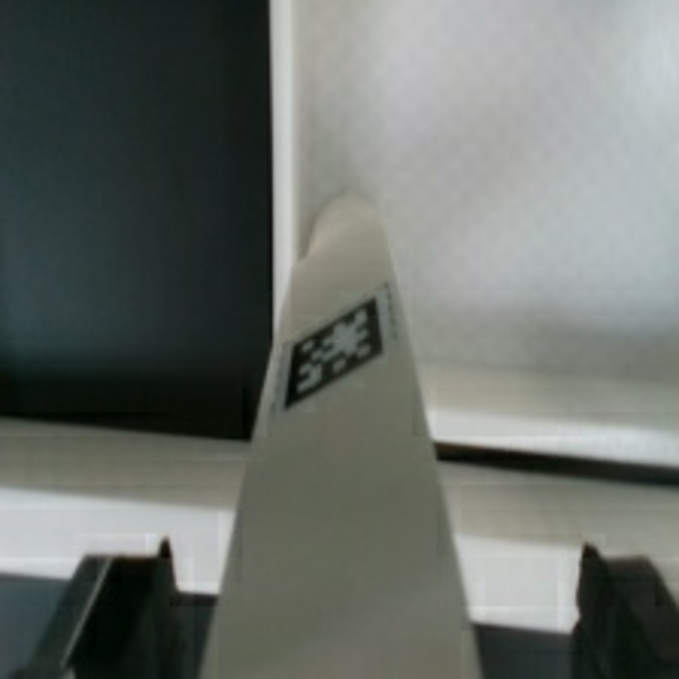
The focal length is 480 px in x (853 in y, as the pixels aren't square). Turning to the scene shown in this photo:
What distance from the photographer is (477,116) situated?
0.174 m

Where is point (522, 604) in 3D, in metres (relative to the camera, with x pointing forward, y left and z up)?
(0.178, -0.066, -0.056)

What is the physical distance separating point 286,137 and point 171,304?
60 mm

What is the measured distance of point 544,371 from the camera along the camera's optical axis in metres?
0.192

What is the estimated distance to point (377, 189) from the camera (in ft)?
0.587

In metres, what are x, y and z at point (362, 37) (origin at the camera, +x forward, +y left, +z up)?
(0.168, -0.006, 0.059)

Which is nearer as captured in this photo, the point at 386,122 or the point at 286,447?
the point at 286,447

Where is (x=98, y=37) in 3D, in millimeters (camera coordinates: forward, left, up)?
(169, 87, 59)

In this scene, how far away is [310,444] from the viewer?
0.290 ft

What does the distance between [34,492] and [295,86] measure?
0.128m

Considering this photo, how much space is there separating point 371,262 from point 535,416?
7.7 cm

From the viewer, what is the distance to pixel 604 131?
0.574ft

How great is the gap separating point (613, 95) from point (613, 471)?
8.2 centimetres

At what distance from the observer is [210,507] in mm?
176

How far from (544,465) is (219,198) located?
141 mm

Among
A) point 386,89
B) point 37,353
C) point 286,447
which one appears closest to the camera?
point 286,447

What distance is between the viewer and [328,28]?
0.168 metres

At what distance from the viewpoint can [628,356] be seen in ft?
0.628

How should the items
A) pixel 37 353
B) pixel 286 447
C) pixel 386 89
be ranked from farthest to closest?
pixel 37 353 > pixel 386 89 > pixel 286 447

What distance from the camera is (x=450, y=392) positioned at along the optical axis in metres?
0.177

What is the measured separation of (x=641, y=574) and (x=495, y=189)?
0.115 metres

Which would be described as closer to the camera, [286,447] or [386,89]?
[286,447]
